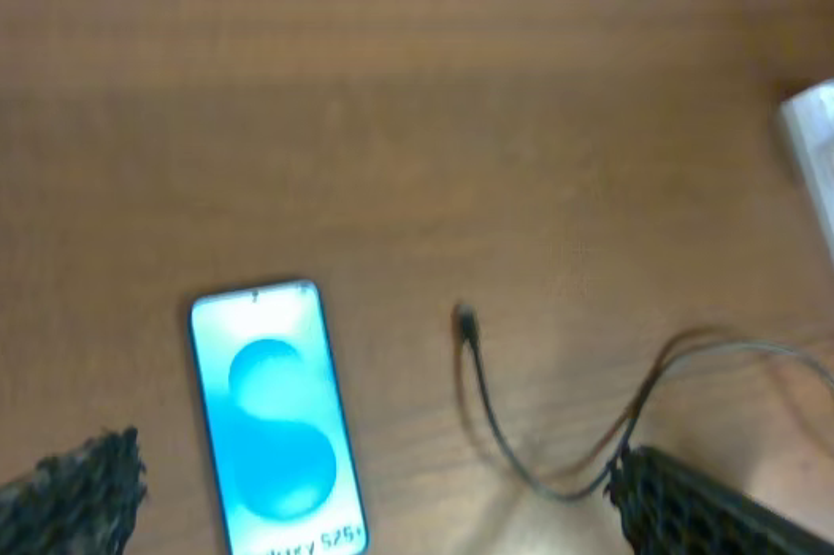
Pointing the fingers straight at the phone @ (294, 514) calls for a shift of 2.0 inches to the left and 6.5 inches down.
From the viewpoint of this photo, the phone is 11.2 inches away.
